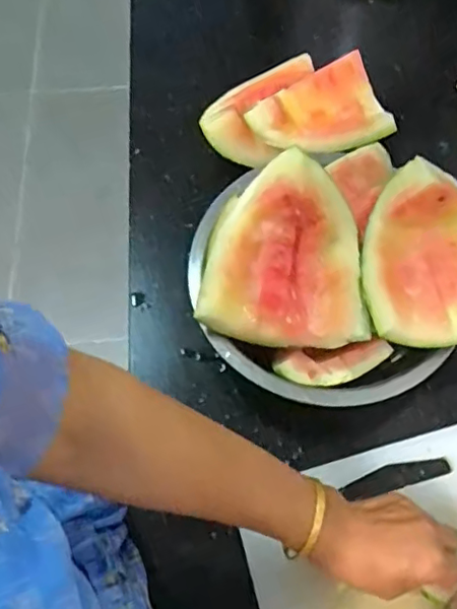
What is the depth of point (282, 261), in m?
0.507
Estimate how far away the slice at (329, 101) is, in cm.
66.6
